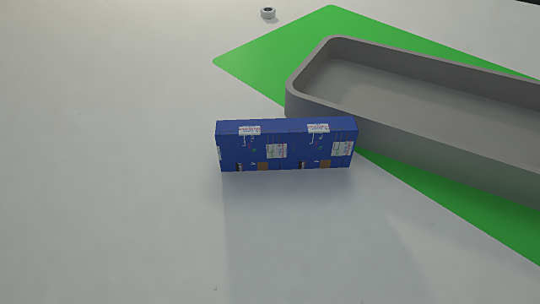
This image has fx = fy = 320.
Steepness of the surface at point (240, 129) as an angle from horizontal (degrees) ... 1 degree
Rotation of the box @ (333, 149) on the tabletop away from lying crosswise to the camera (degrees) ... 2 degrees
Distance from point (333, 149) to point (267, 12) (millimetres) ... 288mm
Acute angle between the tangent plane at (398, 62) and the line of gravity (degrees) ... 0 degrees
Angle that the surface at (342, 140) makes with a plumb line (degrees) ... 0 degrees
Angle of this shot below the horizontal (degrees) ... 47 degrees
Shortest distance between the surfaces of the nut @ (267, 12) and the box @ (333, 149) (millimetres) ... 266mm
